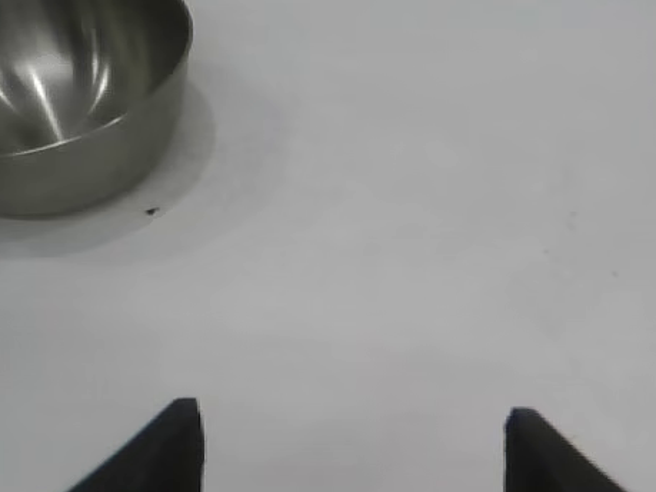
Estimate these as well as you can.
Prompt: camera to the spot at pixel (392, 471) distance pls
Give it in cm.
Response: 33.8 centimetres

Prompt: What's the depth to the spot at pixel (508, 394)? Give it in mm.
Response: 363 millimetres

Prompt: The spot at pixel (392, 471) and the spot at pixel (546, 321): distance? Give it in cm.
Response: 12.2 centimetres

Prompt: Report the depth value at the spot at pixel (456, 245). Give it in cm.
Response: 43.4 centimetres

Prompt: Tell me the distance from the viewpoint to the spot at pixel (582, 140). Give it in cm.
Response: 49.4 centimetres

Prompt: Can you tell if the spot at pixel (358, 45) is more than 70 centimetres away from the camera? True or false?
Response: false

